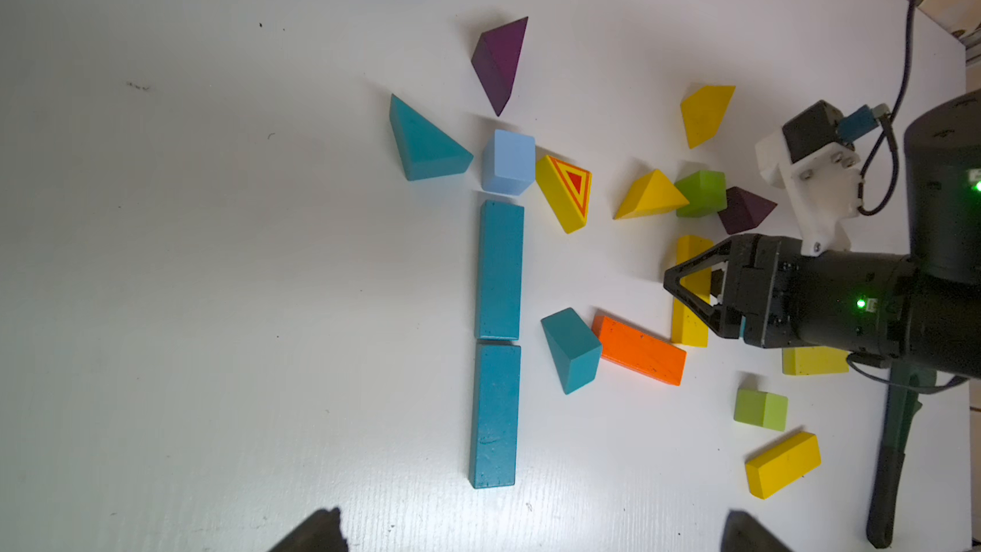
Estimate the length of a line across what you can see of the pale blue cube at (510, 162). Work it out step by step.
Real span: about 3.5 cm
Opposite edges: (482, 162), (535, 162)
Apparent span = 535 - 482 = 53 px
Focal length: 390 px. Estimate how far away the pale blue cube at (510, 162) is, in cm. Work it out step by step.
Distance from the camera = focal length * real span / apparent span = 390 * 3.5 / 53 = 25.8 cm
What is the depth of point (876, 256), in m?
0.221
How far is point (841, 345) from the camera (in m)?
0.235
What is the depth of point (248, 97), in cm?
22.5
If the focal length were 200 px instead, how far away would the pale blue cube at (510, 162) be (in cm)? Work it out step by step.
Distance from the camera = focal length * real span / apparent span = 200 * 3.5 / 53 = 13.2 cm
